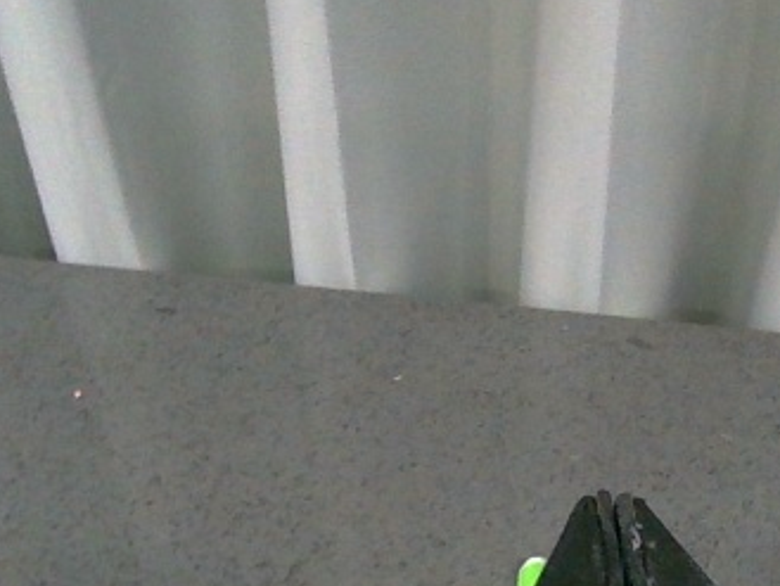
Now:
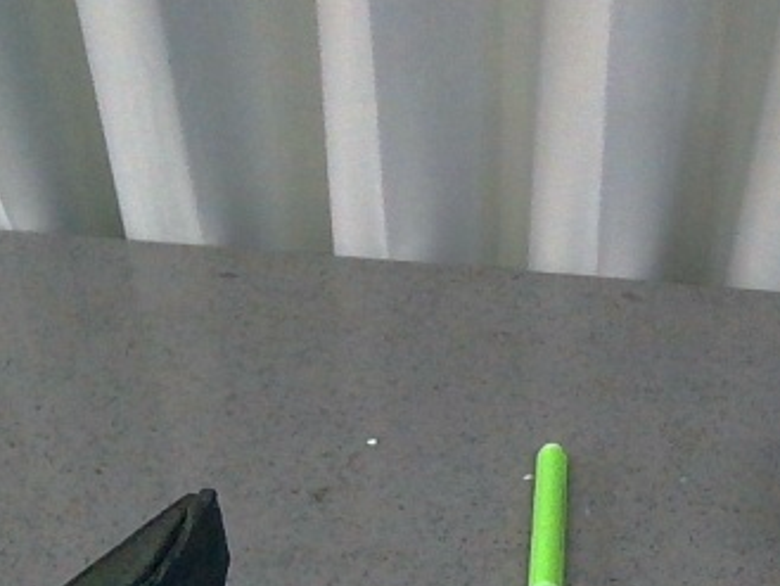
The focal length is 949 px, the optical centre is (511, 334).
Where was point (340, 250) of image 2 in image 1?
[300, 278]
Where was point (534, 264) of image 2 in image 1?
[526, 298]
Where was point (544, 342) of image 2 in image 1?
[533, 404]
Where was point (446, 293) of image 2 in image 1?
[422, 335]
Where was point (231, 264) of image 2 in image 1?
[171, 296]
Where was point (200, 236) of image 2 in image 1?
[137, 258]
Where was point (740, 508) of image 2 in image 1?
out of view
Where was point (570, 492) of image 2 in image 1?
out of view
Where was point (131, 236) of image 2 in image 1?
[59, 257]
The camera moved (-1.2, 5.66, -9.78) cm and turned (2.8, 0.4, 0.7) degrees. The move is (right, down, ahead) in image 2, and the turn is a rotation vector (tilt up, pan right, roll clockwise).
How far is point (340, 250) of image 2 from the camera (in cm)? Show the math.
Match in image 1: (300, 278)
Lens distortion: small
Without the rotation = (300, 278) rotated by (-2.8, -0.4, -0.7) degrees = (293, 327)
Disparity in y = 327 - 250 = 77 px
Pixels from centre = 327 - 334 = -7 px
Depth = (focal length * move down - pixels from centre * move ahead) / disparity = (949 * 5.66 - (-7) * (-9.78)) / 77 = (5371.34 - 68.46) / 77 = 5302.88 / 77 = 68.9 cm
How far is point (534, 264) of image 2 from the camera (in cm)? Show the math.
Match in image 1: (526, 298)
Lens distortion: small
Without the rotation = (526, 298) rotated by (-2.8, -0.4, -0.7) degrees = (519, 344)
Disparity in y = 344 - 264 = 80 px
Pixels from centre = 344 - 334 = 10 px
Depth = (focal length * move down - pixels from centre * move ahead) / disparity = (949 * 5.66 - 10 * (-9.78)) / 80 = (5371.34 - (-97.8)) / 80 = 5469.14 / 80 = 68.4 cm
